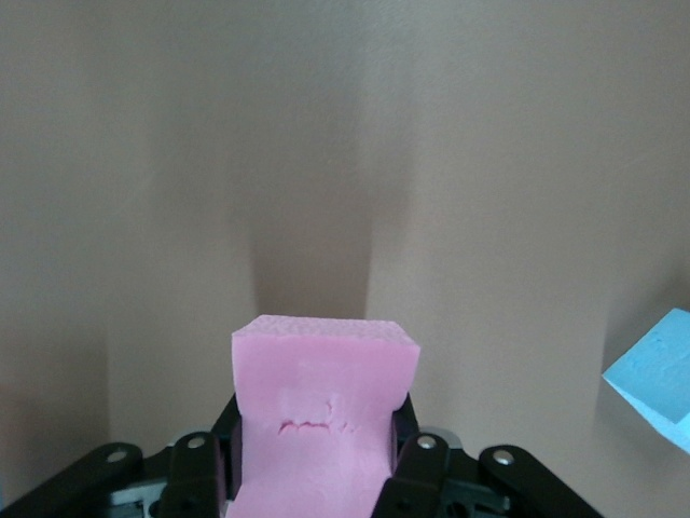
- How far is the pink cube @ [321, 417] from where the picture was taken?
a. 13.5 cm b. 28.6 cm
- a. 13.5 cm
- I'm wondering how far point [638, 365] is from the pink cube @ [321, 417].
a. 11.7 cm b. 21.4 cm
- b. 21.4 cm
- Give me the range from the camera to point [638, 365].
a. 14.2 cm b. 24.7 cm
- b. 24.7 cm
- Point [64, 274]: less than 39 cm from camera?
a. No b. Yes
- b. Yes
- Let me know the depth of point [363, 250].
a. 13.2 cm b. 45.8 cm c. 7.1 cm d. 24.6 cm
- d. 24.6 cm
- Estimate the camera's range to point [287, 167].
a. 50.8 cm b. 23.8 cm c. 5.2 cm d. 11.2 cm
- b. 23.8 cm
